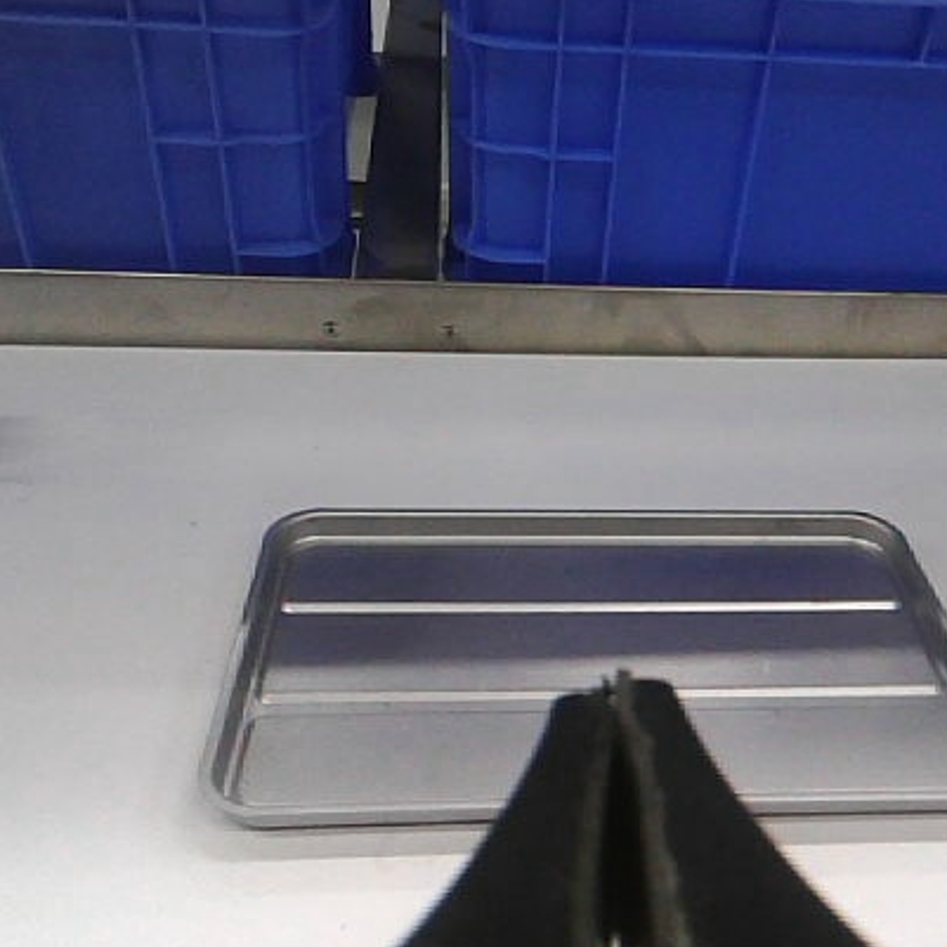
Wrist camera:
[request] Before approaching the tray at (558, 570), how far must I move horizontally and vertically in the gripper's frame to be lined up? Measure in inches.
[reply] 0.7 inches left, 4.7 inches down
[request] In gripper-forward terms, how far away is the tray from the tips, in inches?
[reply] 11.4 inches
